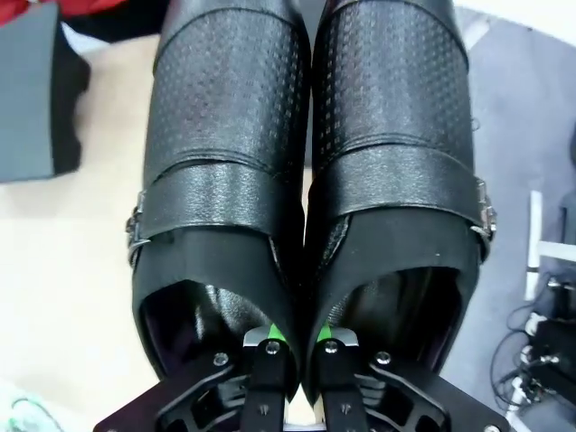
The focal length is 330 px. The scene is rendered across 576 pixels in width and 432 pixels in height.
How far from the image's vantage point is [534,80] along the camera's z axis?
46.25 inches

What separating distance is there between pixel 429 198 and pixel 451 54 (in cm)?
7.3

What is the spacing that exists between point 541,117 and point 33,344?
6.343ft

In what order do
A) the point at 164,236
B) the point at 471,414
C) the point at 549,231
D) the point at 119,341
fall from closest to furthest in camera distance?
the point at 471,414, the point at 164,236, the point at 119,341, the point at 549,231

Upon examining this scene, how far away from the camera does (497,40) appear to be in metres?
1.183

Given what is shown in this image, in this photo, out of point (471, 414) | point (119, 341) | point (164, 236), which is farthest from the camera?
point (119, 341)

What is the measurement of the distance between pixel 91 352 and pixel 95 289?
0.102 metres

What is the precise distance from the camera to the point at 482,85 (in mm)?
1186

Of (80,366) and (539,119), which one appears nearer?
(80,366)

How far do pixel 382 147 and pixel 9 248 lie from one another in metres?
0.600

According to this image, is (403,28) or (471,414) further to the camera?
(403,28)

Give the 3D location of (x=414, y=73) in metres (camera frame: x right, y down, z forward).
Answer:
(0.050, -0.057, 0.115)

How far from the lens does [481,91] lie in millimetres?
1186

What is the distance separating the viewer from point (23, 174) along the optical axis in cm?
34.3

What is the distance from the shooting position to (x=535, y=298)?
115.0cm

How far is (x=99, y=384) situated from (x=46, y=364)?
4.80 inches

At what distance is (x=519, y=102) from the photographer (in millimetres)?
1178

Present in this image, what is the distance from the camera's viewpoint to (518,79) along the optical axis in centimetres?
117.9

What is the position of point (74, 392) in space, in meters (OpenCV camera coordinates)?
(-0.355, 0.291, 0.403)

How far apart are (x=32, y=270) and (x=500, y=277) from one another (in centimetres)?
153.5

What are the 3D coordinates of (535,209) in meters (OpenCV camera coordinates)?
(1.086, -0.036, 1.148)

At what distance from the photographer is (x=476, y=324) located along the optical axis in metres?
1.185
